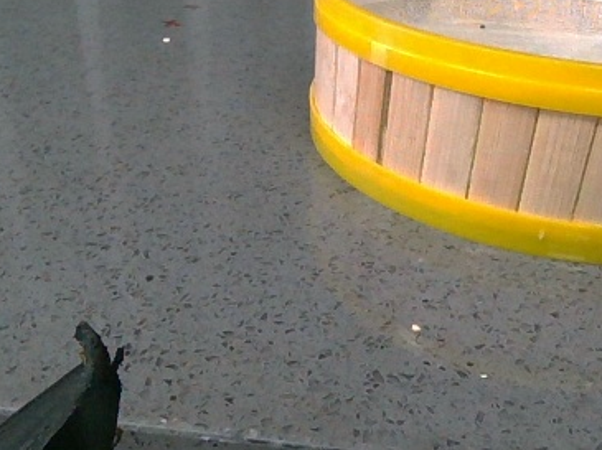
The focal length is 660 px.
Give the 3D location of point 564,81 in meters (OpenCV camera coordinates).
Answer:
(0.078, -0.043, 0.192)

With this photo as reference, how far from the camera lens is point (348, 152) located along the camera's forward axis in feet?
0.850

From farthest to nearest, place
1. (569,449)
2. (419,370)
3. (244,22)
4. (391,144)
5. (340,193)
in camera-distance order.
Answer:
(244,22) > (340,193) > (391,144) > (419,370) > (569,449)

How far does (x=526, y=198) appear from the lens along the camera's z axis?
21.5 cm

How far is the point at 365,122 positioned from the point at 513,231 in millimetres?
68

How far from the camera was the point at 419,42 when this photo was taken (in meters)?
0.214

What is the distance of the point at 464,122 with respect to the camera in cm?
21.4

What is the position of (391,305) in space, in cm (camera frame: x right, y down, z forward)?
(2.8, 2.5, 20.0)

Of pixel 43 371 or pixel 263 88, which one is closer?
pixel 43 371

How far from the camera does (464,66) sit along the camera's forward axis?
205 millimetres

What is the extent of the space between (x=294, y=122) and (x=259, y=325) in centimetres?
14.8

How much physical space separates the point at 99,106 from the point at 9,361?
0.594ft

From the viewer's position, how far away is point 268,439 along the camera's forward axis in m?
0.157

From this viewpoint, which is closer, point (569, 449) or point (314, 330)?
point (569, 449)

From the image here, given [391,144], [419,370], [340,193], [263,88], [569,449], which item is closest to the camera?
[569,449]

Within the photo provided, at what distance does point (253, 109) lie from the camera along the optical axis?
1.085 feet

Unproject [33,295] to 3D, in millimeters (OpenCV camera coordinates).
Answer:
(-80, 21, 201)

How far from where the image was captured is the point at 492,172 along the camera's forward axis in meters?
0.216

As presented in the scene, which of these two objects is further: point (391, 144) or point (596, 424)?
point (391, 144)

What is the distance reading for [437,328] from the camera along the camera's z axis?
0.191 meters

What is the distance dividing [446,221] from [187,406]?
114 millimetres

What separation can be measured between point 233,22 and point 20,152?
23.1 centimetres

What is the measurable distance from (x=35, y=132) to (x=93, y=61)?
3.99 inches
